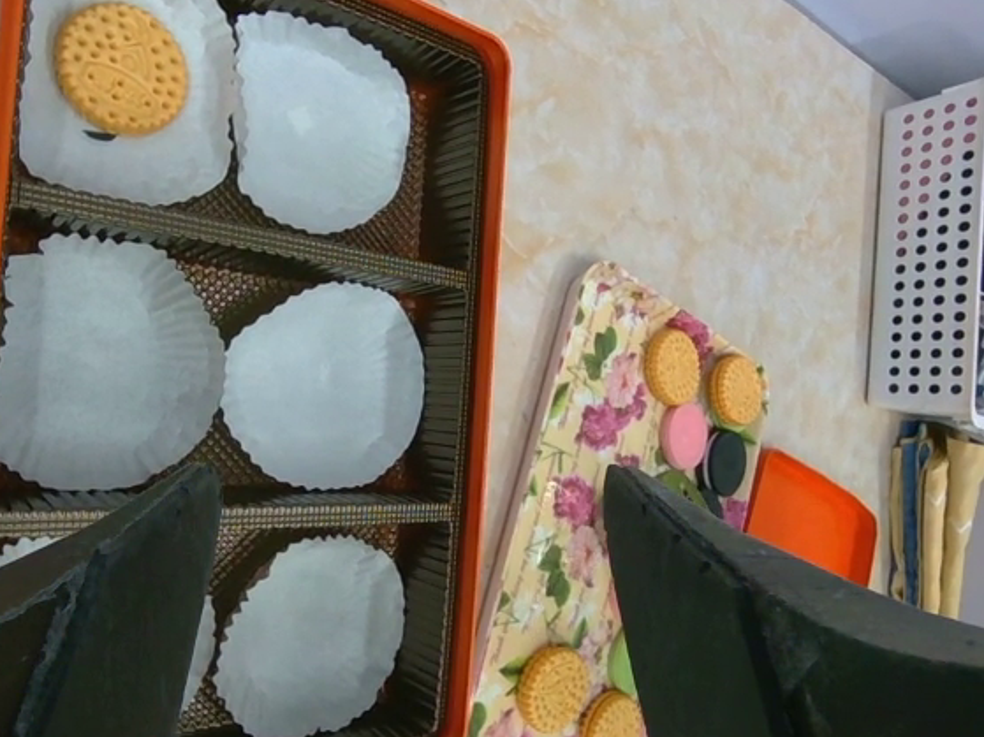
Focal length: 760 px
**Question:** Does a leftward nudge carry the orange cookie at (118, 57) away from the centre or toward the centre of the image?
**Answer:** away from the centre

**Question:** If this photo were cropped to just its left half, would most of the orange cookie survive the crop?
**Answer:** yes

